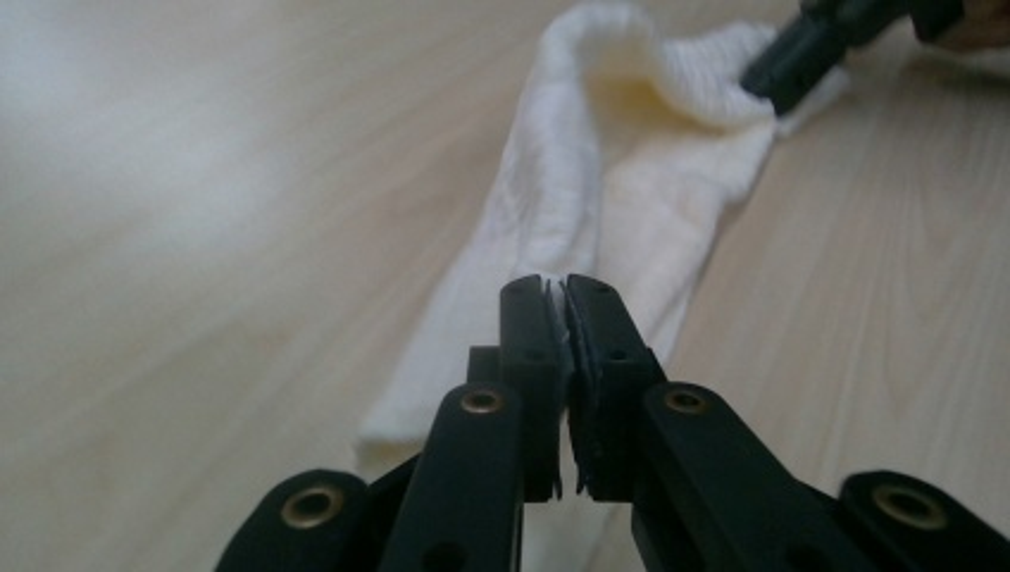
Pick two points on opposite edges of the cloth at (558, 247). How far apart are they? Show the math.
Actual size ≈ 8.1 cm
Endpoints: (484, 213), (685, 306)
Size in pixels = √((685 - 484)² + (306 - 213)²) = 221 px
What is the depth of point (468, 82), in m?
0.26
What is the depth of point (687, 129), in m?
0.23
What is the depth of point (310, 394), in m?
0.16
